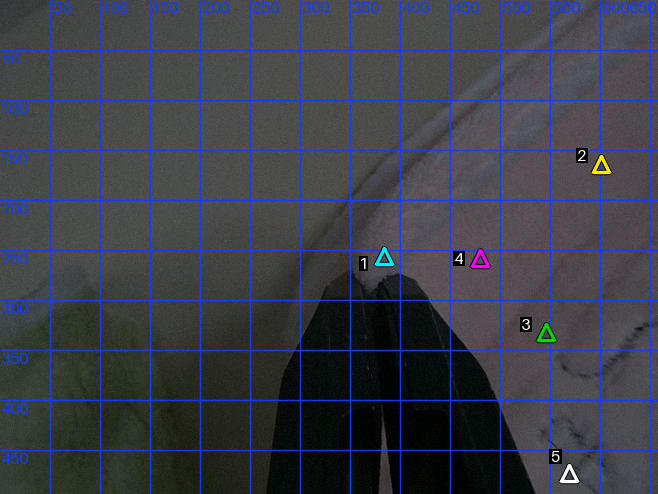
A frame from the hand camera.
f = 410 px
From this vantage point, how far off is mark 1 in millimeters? Estimated at 92 millimeters.
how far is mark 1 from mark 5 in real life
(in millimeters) roughly 84 millimeters
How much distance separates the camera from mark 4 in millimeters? Approximately 127 millimeters.
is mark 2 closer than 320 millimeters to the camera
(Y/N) Y
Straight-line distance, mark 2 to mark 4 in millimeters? Around 60 millimeters, point to point.
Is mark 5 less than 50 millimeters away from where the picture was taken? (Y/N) N
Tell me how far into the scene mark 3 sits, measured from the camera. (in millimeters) It's roughly 126 millimeters from the lens.
